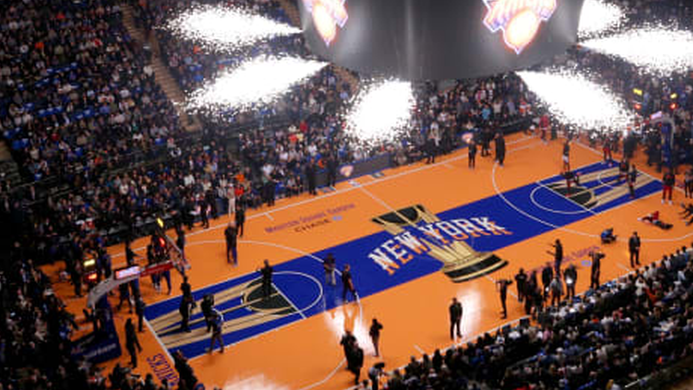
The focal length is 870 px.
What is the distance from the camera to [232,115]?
31.5 m

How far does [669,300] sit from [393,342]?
6.62 meters

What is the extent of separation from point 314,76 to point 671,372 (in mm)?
19092

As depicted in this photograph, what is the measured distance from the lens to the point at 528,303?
21.6m

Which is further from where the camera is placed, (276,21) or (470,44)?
(276,21)

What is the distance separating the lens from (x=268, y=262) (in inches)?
994

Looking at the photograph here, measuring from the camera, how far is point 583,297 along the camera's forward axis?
20429 mm

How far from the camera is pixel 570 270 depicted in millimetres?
21752

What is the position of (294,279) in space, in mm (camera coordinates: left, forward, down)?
(1425, 24423, 2328)

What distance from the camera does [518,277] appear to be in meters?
21.9

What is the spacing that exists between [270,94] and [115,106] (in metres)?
5.44

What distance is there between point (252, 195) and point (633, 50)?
16.4m

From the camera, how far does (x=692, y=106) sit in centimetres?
3021

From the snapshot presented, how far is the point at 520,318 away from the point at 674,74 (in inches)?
583

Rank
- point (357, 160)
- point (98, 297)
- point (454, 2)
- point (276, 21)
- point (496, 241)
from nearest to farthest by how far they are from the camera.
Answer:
point (454, 2) < point (98, 297) < point (496, 241) < point (357, 160) < point (276, 21)

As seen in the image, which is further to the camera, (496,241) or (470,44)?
(496,241)

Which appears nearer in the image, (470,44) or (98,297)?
(470,44)

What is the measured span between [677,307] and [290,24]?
23118 mm

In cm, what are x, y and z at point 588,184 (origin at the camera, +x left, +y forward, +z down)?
(-806, 2858, -34)

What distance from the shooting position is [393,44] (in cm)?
1709

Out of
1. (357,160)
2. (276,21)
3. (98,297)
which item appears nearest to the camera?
(98,297)

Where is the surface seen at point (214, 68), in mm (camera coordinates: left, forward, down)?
(5033, 33596, -4854)

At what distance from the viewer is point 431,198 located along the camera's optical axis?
28456 millimetres
